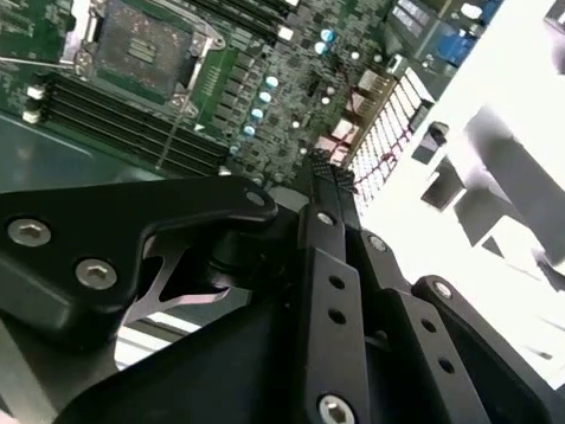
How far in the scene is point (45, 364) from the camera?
0.067m

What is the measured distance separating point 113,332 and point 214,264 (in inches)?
1.42

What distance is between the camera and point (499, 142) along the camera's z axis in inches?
14.66

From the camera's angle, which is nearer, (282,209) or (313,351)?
(313,351)

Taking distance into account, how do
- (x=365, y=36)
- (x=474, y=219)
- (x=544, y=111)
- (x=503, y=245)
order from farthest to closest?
(x=503, y=245) > (x=474, y=219) > (x=544, y=111) > (x=365, y=36)

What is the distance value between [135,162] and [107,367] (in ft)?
1.069

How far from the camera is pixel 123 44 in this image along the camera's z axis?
1.081 ft

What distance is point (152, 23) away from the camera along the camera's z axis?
12.67 inches

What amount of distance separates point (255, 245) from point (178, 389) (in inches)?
1.89

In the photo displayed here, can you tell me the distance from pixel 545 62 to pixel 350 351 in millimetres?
345

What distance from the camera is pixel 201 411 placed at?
6.2cm

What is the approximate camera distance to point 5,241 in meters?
0.070

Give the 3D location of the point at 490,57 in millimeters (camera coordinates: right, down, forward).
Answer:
(81, -60, 181)

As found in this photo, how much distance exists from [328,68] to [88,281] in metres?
0.292

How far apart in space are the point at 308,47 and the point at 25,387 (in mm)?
301

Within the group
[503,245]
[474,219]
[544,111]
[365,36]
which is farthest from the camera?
[503,245]

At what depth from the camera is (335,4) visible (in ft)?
1.024

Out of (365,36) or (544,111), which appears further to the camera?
(544,111)

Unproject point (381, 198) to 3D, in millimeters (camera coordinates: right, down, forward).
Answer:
(45, -6, 215)

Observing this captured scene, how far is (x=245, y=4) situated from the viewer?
1.028ft

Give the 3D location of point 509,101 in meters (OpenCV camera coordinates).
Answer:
(0.173, -0.084, 0.355)

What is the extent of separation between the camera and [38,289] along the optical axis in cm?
6.7

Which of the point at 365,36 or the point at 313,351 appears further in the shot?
the point at 365,36
